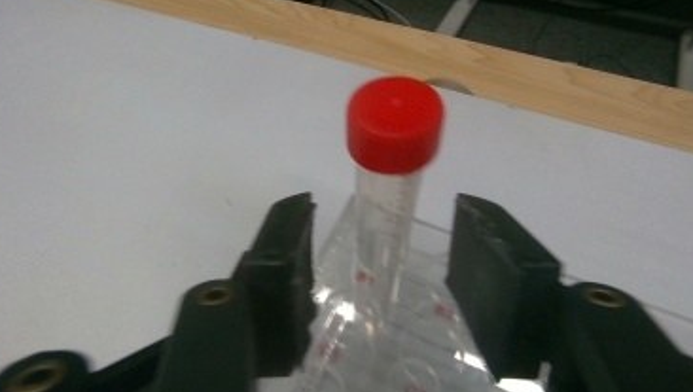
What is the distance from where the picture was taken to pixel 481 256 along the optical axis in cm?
8.5

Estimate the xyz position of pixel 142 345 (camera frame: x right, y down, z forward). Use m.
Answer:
(-0.090, 0.067, 0.179)

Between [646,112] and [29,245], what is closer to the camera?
[29,245]

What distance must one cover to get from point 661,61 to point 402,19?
846mm

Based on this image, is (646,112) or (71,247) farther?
(646,112)

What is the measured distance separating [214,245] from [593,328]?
0.600 feet

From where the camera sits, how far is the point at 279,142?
0.839 ft

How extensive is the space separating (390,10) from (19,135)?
147.8 centimetres

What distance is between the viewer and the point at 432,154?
87 mm

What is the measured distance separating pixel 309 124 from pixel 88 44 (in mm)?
202

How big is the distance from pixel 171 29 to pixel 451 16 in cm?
131.9

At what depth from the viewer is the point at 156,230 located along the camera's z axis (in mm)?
217

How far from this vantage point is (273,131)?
10.32 inches

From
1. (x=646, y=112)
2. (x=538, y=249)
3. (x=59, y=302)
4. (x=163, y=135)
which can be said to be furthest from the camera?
(x=646, y=112)

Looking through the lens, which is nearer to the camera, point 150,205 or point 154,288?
point 154,288

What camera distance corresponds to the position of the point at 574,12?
1508mm

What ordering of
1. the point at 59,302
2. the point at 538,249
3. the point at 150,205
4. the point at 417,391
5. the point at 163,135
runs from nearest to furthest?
the point at 538,249, the point at 417,391, the point at 59,302, the point at 150,205, the point at 163,135

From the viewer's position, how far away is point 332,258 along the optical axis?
20.6 cm

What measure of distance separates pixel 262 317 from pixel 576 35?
166.6 centimetres

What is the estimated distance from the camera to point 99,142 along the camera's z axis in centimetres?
25.6

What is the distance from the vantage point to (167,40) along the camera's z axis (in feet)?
1.064

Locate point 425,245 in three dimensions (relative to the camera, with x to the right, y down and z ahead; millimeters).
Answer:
(40, 25, 210)

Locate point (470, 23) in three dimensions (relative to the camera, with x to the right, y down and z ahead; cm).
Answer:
(43.7, -60.5, 146.2)
